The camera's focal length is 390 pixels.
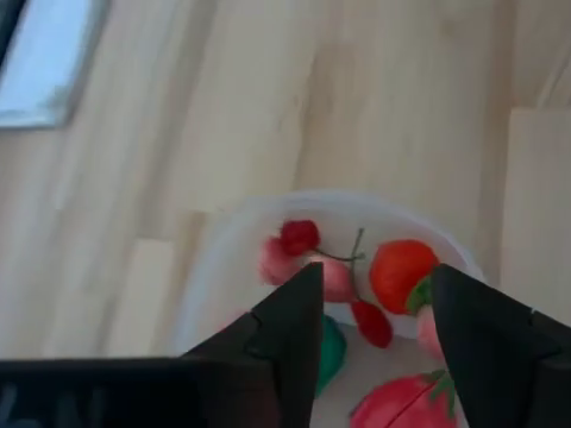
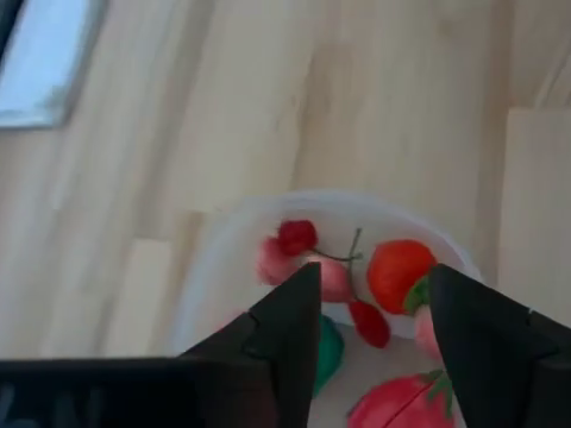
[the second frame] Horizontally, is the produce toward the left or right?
Right.
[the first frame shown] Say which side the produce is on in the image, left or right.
Right.
